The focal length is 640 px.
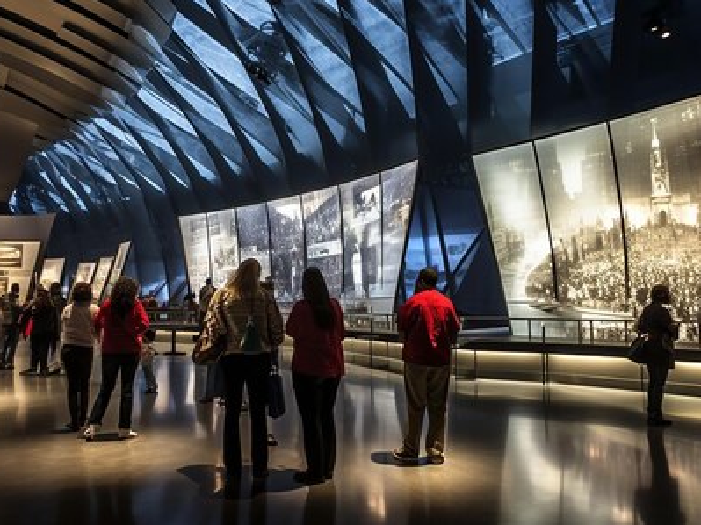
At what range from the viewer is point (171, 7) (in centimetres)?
1467

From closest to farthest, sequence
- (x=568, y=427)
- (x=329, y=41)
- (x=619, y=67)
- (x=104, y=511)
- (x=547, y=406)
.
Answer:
(x=104, y=511), (x=568, y=427), (x=547, y=406), (x=619, y=67), (x=329, y=41)

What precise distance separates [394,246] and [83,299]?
11774 millimetres

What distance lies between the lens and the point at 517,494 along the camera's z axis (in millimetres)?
4434

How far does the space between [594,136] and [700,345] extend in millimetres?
4624

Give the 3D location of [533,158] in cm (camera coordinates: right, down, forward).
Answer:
(379, -216, 1368)

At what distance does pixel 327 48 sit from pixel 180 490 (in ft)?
48.3

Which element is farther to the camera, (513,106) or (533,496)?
(513,106)

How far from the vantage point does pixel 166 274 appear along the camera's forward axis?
109ft

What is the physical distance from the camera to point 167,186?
28421mm

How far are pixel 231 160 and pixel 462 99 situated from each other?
38.9 feet

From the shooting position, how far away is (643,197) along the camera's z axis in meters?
12.0

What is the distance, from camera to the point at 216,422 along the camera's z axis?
693cm

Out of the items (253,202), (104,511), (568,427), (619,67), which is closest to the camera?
(104,511)

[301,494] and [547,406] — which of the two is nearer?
[301,494]

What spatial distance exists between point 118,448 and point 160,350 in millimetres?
12303

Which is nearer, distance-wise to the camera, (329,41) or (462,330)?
(462,330)

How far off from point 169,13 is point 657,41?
10414mm

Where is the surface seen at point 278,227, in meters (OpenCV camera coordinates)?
(-2.67, -1.29, 23.46)

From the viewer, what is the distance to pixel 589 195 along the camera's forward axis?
12863 mm

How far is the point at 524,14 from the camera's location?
12.7m

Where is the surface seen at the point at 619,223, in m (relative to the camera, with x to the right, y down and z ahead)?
(4.98, -0.72, 12.34)

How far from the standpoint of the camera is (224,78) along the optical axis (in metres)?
20.2
